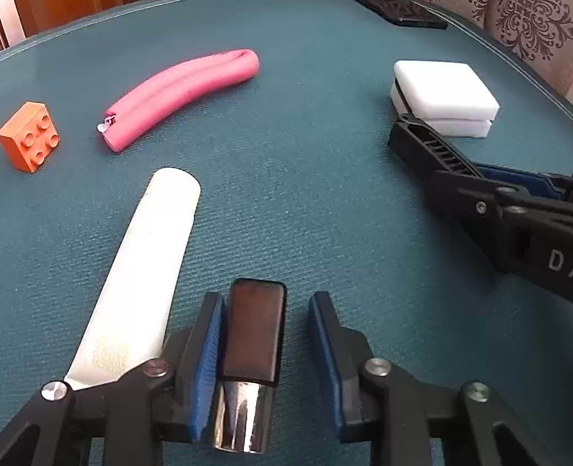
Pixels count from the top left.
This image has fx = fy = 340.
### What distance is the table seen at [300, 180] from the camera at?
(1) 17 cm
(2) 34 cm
(1)

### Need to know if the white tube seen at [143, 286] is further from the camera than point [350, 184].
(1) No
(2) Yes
(1)

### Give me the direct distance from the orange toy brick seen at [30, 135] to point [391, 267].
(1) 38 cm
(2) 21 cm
(2)

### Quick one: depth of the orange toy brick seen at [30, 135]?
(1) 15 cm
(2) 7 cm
(1)

